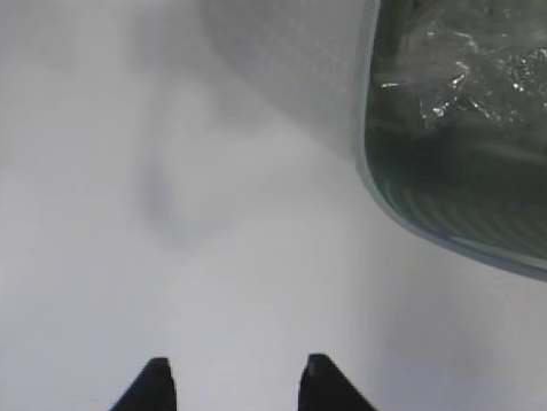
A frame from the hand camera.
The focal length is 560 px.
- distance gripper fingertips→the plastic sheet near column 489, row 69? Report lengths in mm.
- Something like 176 millimeters.
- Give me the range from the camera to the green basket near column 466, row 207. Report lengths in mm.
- It's roughly 252 millimeters from the lens.
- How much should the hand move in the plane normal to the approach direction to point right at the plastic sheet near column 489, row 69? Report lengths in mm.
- The gripper should go 105 millimeters to the right and 47 millimeters up.
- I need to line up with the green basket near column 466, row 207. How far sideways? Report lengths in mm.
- That's 106 millimeters to the right.
